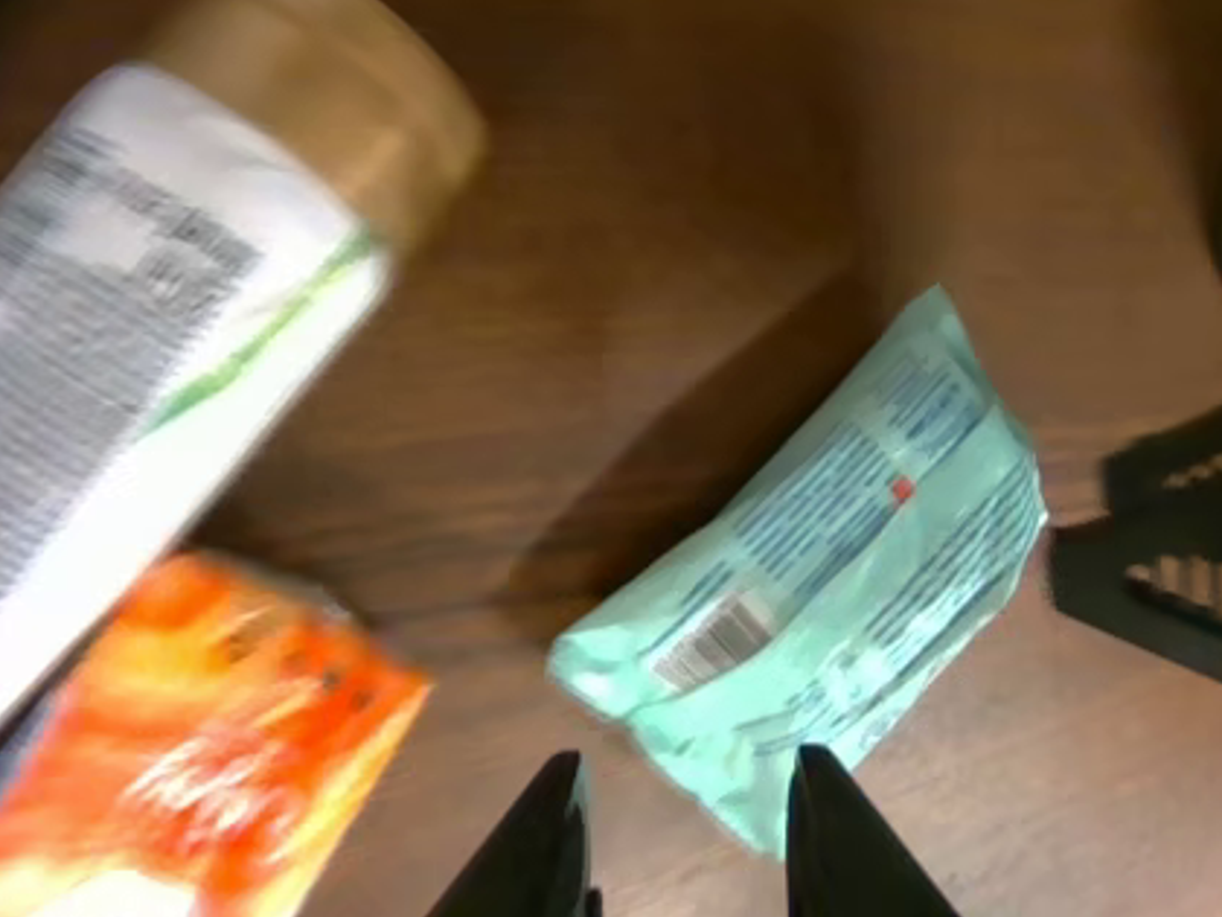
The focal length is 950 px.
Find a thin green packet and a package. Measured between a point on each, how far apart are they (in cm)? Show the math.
Thin green packet: pixel (769, 647), depth ≈ 21.2 cm
Package: pixel (234, 708), depth ≈ 15.9 cm
Difference in the image plane ≈ 9.5 cm
Depth difference = 21.2 − 15.9 = 5.3 cm
Straight-line distance = √(difference in the image plane² + depth difference²) = √(9.5² + 5.3²) = 10.9 cm
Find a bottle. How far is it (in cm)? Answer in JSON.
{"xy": [144, 301], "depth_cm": 13.0}
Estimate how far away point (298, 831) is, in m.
0.166
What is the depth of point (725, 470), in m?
0.234
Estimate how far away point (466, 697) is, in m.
0.206
